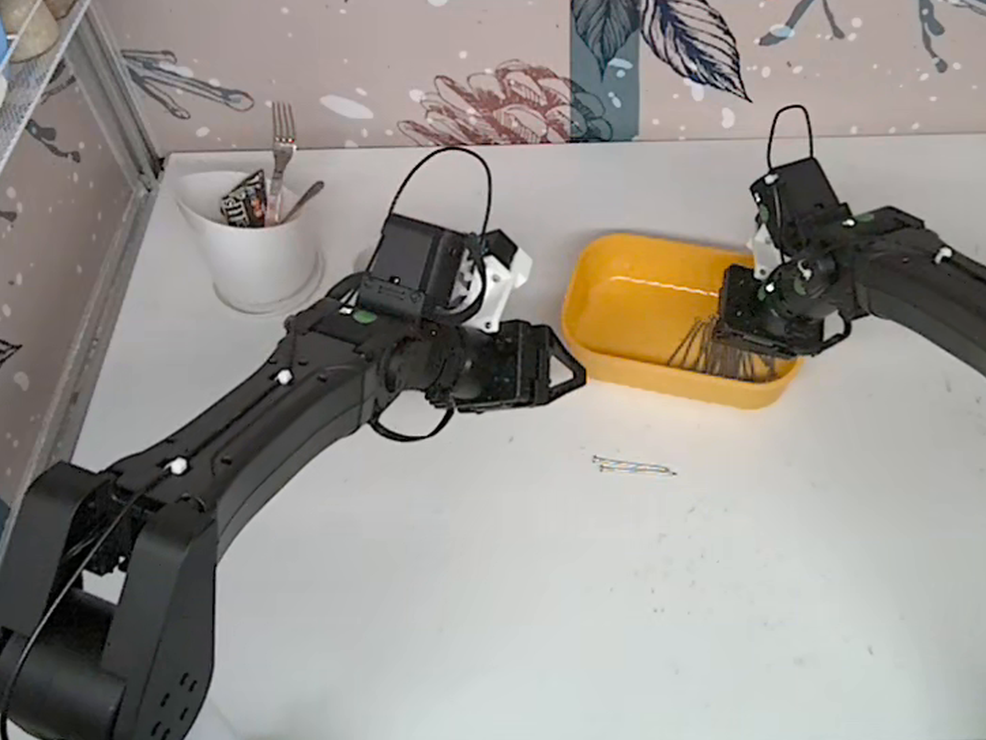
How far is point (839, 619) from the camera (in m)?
0.879
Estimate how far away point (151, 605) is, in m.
0.451
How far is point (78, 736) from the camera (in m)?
0.456
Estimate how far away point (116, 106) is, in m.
1.182
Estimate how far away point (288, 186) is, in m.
1.075
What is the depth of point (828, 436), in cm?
99.7
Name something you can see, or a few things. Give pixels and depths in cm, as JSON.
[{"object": "metal fork", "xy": [279, 117], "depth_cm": 107.3}, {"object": "white utensil holder cup", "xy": [256, 265], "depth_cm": 101.9}]
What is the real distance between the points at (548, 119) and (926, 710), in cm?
76.1
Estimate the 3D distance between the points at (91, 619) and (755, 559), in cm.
59.9
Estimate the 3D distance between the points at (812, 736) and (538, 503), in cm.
30.3
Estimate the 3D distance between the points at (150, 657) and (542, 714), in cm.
47.1
